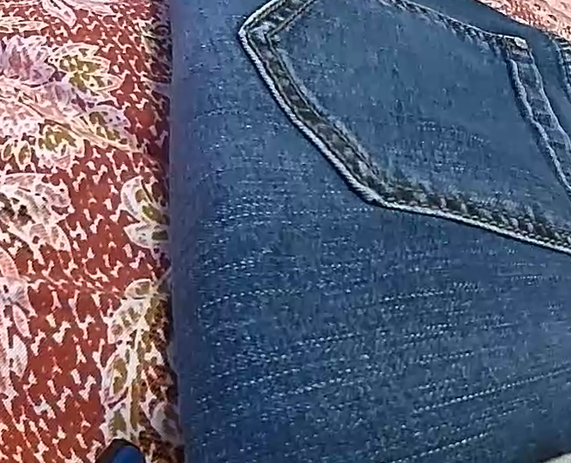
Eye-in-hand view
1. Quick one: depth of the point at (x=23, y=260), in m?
0.115 m.
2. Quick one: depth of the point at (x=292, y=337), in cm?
10.4 cm.
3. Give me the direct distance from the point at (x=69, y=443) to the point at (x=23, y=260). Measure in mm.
44 mm.
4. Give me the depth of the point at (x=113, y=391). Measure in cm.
10.6 cm.
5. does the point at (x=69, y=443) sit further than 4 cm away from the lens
Yes.
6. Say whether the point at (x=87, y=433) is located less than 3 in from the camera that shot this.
No.
